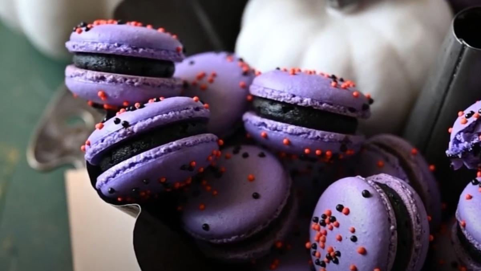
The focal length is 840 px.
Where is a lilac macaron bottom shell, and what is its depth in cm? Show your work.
Pixel: (158, 167)
Edge pixels: (98, 189), (217, 144)
Apparent span = sqrt((217 - 98)**2 + (189 - 144)**2) = 127 px
Actual span ~ 4.5 cm
Distance = focal length * actual span / apparent span = 840 * 4.5 / 127 = 29.8 cm
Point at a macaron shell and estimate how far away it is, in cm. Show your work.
Pixel: (142, 123)
Edge pixels: (85, 146), (199, 102)
Apparent span = sqrt((199 - 85)**2 + (146 - 102)**2) = 122 px
Actual span ~ 4.3 cm
Distance = focal length * actual span / apparent span = 840 * 4.3 / 122 = 29.6 cm
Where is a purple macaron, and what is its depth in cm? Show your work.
Pixel: (150, 148)
Edge pixels: (98, 169), (205, 127)
Apparent span = sqrt((205 - 98)**2 + (169 - 127)**2) = 115 px
Actual span ~ 4.1 cm
Distance = focal length * actual span / apparent span = 840 * 4.1 / 115 = 29.9 cm
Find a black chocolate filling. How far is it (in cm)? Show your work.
Pixel: (151, 141)
Edge pixels: (100, 161), (206, 120)
Apparent span = sqrt((206 - 100)**2 + (161 - 120)**2) = 114 px
Actual span ~ 4.0 cm
Distance = focal length * actual span / apparent span = 840 * 4.0 / 114 = 29.5 cm
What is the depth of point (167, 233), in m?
0.329
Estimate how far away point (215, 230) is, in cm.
31.6
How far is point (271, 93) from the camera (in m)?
0.321
